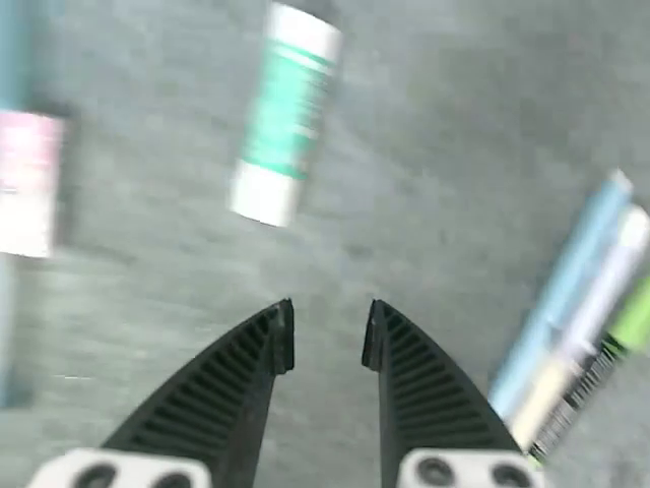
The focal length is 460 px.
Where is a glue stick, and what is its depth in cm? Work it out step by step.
Position in the image: (281, 126)
Opposite edges: (252, 109), (316, 122)
Size in pixels = √((316 - 252)² + (122 - 109)²) = 65 px
Actual size ≈ 2.8 cm
Distance = focal length × actual size / size in pixels = 460 × 2.8 / 65 = 19.8 cm
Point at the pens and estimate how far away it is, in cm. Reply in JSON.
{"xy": [580, 315], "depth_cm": 22.4}
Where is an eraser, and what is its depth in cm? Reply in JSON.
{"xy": [27, 182], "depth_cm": 20.2}
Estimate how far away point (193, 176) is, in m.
0.20
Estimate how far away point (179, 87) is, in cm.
19.4
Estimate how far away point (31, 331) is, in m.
0.22
